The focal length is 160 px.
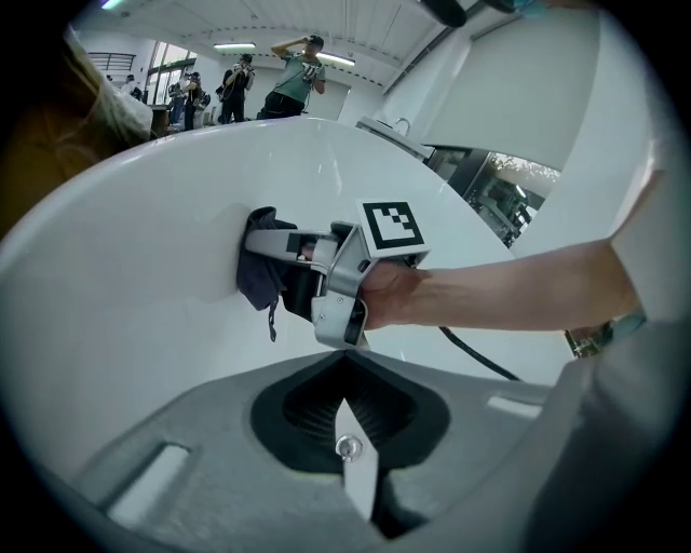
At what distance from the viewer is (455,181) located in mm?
951

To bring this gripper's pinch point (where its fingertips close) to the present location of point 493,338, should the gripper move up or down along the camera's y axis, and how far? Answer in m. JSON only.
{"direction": "down", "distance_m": 0.103}

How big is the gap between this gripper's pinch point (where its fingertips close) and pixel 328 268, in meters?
0.071

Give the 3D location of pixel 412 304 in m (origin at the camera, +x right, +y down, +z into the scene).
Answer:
(0.067, 0.030, 0.157)

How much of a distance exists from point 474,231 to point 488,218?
1.142m

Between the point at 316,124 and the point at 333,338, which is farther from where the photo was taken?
the point at 316,124

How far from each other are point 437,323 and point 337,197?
0.677 m

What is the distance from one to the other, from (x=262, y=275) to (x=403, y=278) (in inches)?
5.99

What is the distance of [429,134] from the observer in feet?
4.001

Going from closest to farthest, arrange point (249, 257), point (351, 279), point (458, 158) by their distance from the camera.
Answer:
point (351, 279) → point (249, 257) → point (458, 158)

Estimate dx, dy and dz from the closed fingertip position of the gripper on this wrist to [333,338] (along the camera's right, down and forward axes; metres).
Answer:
(-0.020, 0.006, 0.034)

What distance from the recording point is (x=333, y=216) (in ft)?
2.304

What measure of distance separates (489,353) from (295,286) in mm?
453

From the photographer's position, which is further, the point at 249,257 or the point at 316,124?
the point at 316,124

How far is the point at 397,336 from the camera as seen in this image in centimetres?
54.2

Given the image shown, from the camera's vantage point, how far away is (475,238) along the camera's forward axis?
17.21 inches

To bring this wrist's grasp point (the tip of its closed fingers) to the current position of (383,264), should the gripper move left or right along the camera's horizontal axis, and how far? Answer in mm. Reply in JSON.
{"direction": "right", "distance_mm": 28}

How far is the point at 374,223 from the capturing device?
145 millimetres

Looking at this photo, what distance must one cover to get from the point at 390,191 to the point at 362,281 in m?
0.711

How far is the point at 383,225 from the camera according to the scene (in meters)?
0.146

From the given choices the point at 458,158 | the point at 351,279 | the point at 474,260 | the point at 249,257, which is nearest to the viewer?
the point at 351,279

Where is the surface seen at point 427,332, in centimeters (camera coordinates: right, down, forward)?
(26.1, 18.8, 48.1)

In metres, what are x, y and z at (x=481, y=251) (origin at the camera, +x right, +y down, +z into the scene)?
(0.405, -0.069, 0.409)

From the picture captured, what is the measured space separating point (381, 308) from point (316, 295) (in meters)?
0.071

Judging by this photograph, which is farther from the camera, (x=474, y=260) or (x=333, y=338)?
(x=474, y=260)

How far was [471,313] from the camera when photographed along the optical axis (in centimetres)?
13.8

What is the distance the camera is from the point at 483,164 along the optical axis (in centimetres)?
81.4
